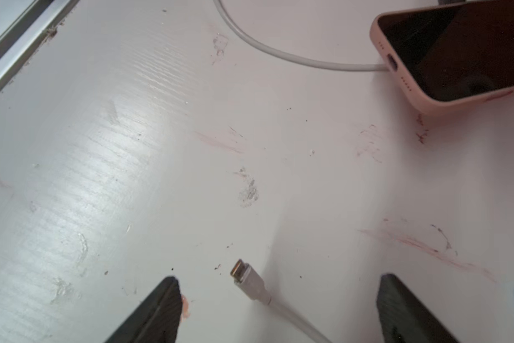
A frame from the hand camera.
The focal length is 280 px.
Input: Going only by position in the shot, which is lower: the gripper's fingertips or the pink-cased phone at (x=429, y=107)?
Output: the gripper's fingertips
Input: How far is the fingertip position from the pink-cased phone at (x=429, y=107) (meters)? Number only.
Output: 0.120
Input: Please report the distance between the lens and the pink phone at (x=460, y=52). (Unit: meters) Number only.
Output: 0.178
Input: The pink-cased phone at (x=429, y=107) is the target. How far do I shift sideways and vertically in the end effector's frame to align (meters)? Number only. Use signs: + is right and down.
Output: [0.083, -0.031]
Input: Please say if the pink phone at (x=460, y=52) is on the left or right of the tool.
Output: right
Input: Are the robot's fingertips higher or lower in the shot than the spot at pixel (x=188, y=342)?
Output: higher
